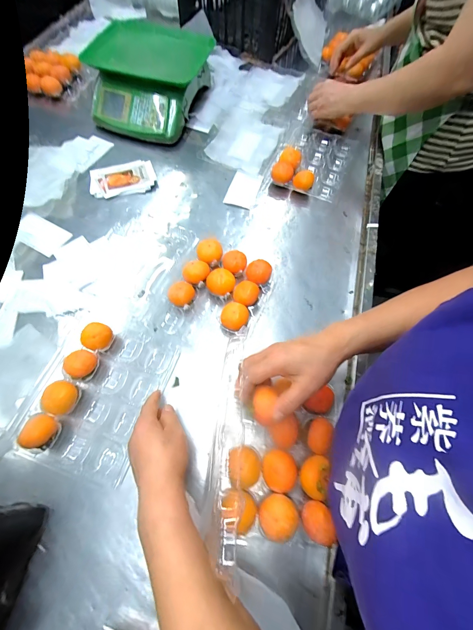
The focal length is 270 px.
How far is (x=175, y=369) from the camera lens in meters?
0.47

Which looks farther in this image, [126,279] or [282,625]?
[126,279]

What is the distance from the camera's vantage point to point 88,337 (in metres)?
0.45

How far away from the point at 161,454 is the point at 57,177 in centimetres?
67.5

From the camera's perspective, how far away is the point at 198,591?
0.23 metres

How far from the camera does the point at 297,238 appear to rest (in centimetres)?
59.3

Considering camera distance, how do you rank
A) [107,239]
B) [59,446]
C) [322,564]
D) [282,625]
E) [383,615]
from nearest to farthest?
[383,615] → [282,625] → [322,564] → [59,446] → [107,239]

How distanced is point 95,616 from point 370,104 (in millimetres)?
953

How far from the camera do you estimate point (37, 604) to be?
34.0 centimetres

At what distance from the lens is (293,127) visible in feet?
2.46

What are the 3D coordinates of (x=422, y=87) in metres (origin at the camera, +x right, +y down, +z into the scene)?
(0.360, -0.443, 0.533)

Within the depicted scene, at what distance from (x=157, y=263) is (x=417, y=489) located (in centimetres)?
51.4

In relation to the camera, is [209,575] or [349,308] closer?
[209,575]

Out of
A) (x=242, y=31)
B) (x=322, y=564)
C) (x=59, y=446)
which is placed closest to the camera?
(x=322, y=564)

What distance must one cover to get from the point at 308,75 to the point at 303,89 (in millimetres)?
93

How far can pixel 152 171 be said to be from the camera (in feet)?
2.15

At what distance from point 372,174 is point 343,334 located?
52.1 cm

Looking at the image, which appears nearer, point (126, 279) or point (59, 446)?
point (59, 446)

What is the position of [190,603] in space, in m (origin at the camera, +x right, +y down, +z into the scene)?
(-0.037, 0.233, 0.222)

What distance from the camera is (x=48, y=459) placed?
0.40 m

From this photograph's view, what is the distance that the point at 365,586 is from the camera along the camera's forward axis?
18.1 centimetres

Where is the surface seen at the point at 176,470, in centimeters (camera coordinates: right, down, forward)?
(-6.5, 16.9, 29.8)

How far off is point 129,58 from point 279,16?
541 millimetres
